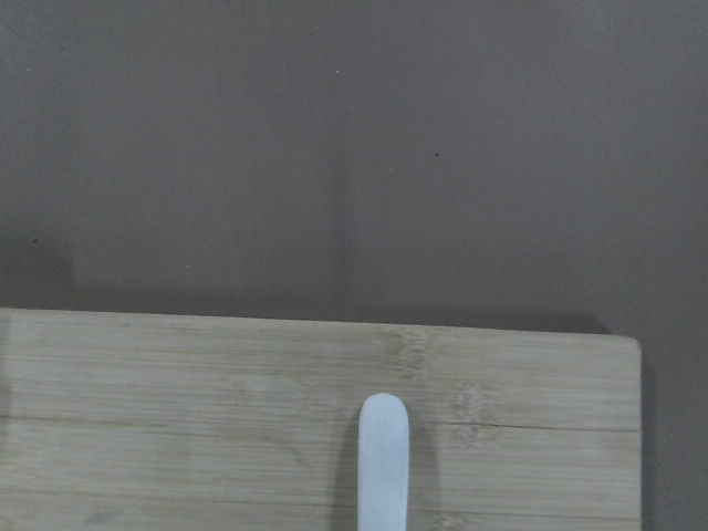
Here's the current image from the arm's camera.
From where this photo was taken, how far away is point (300, 461) in cm?
18.4cm
Along the viewing direction, how far away is point (315, 394) in cm?
18.6cm
Estimate the distance from the camera to point (706, 71). [cm]
21.5cm
what is distance of point (10, 151) to the camera
[cm]
20.9cm
How much distance separates the camera from point (404, 154) in cm?
21.1cm
dist point (706, 71) to point (300, 461) in cm?
22.9cm
depth from camera for point (543, 422)
[cm]
18.6cm
